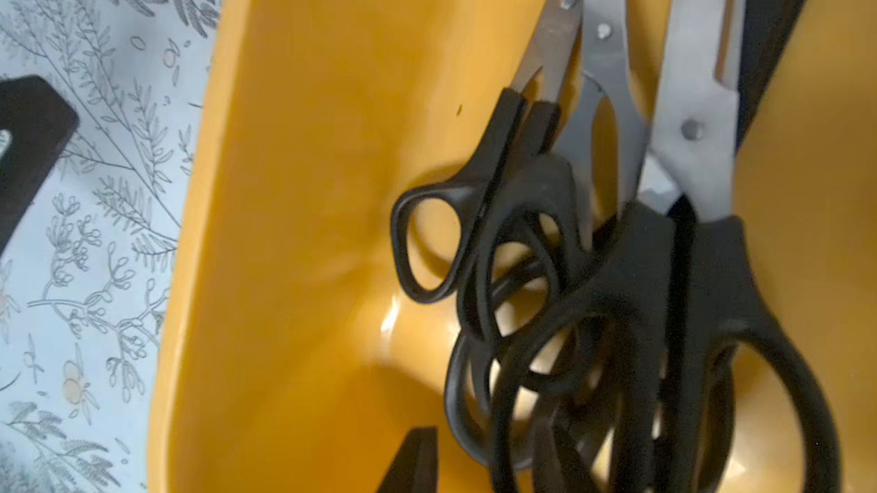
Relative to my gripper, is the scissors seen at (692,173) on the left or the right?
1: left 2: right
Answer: 2
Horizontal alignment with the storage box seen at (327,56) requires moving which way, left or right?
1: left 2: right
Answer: 1
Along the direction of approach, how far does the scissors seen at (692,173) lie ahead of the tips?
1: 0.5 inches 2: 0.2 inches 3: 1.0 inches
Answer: 3
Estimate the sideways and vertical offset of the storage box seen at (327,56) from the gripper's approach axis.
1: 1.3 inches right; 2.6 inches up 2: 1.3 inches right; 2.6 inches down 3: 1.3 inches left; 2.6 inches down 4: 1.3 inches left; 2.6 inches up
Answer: 4
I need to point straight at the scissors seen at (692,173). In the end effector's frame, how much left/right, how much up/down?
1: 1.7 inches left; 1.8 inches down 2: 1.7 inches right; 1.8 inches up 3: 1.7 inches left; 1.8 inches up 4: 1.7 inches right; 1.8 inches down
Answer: 2
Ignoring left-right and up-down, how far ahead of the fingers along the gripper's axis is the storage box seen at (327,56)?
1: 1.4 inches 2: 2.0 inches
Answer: 1
